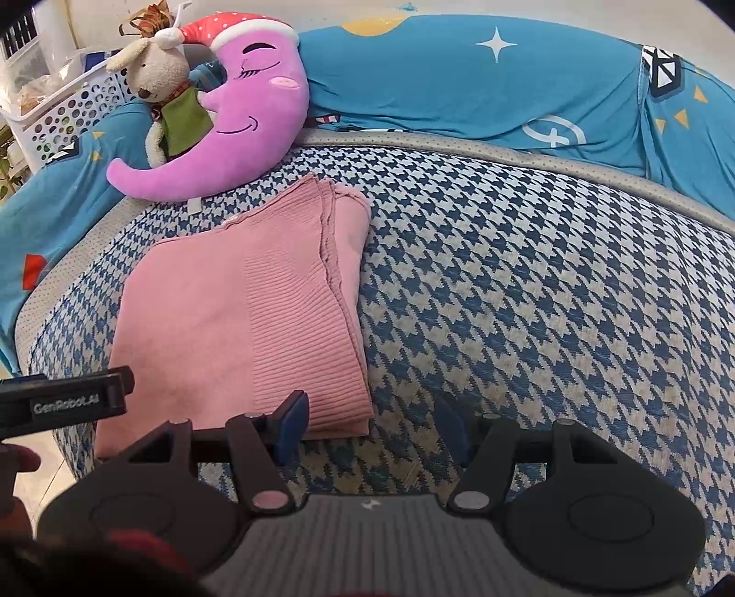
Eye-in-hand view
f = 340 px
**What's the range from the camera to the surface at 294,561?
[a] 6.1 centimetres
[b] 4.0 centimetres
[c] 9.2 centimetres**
[b] 4.0 centimetres

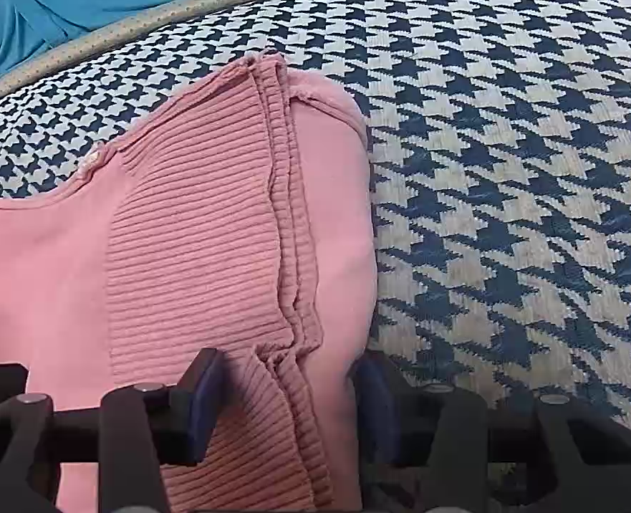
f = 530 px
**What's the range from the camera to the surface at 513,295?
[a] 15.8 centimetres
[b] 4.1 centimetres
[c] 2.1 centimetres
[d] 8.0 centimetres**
[a] 15.8 centimetres

